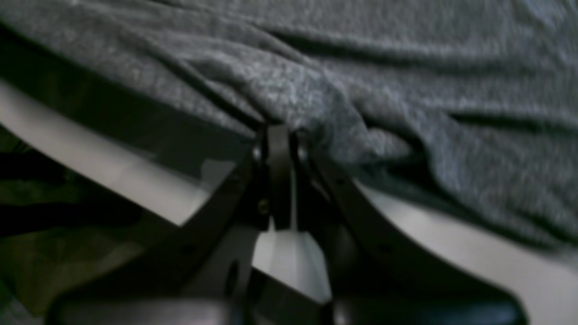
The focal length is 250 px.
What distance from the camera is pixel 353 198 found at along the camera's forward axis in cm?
7.3

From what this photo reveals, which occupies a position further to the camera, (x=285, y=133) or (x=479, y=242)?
(x=479, y=242)

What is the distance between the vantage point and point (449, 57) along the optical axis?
15.8 cm

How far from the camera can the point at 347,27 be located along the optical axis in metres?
0.168

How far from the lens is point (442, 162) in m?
0.146

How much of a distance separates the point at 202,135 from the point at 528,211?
8.34 inches

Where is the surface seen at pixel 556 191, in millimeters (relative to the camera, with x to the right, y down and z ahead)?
(163, 17, 148)

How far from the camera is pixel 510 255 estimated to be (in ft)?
0.514

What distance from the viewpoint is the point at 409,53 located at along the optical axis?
0.519 ft

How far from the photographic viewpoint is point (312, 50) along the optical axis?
0.168 m

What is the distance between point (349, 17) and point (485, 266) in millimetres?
189

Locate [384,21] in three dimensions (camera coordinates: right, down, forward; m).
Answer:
(0.066, -0.098, 0.172)

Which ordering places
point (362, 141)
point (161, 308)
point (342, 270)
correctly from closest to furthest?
point (161, 308), point (342, 270), point (362, 141)

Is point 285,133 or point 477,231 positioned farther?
point 477,231

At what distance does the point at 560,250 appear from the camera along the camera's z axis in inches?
6.05

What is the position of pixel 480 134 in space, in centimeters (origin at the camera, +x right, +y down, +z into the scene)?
(11.7, -1.8, 15.1)

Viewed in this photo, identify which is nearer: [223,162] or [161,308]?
[161,308]

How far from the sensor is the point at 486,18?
0.540ft

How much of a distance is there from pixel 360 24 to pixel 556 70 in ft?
0.421

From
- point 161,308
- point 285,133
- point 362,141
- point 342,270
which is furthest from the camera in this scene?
point 362,141

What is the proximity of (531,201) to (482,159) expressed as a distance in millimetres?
37

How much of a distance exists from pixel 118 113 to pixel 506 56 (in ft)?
0.882

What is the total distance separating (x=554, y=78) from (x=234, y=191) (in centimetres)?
21.3
